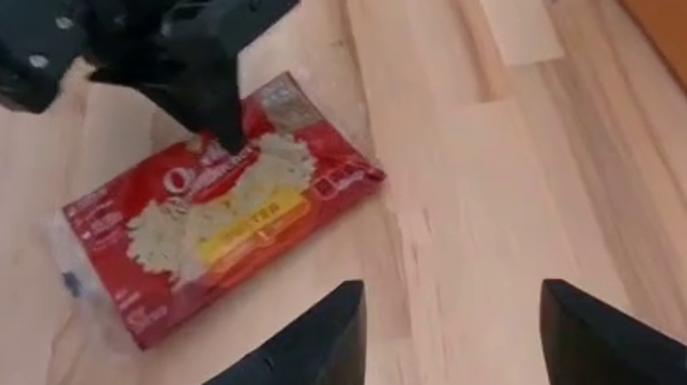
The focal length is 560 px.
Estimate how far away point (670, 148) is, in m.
0.326
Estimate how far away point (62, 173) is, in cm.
33.9
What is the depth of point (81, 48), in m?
0.233
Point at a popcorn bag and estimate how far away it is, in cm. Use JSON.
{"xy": [165, 236], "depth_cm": 29.9}
